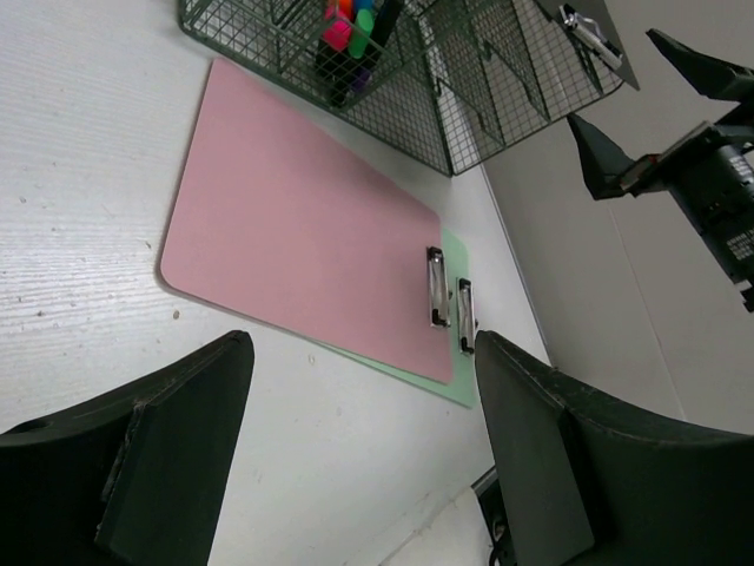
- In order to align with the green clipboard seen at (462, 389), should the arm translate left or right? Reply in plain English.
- Going by the photo, right.
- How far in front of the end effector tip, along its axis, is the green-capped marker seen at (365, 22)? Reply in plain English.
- Estimated 34.2 centimetres.
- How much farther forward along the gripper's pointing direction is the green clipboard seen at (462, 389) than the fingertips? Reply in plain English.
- I'd say 14.6 centimetres.
